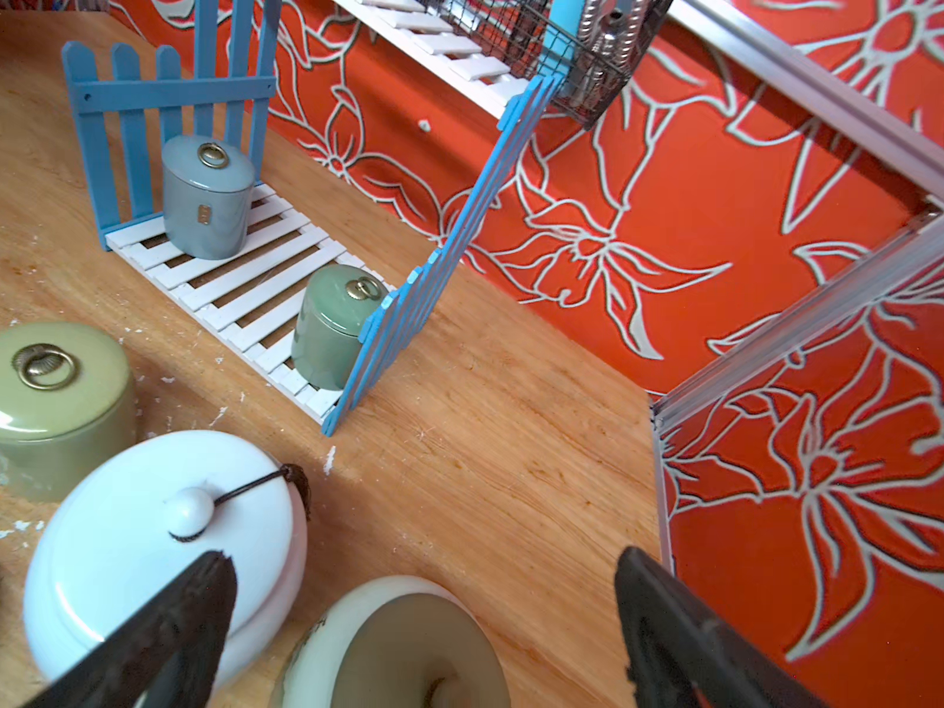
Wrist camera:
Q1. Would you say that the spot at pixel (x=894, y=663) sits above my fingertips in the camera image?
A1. no

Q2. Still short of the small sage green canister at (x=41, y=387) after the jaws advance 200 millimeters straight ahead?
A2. no

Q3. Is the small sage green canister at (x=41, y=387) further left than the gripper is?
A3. yes

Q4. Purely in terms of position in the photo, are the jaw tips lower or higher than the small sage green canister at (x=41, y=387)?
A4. lower

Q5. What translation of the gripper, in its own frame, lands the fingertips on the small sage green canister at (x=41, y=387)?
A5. left: 207 millimeters, down: 27 millimeters, forward: 118 millimeters

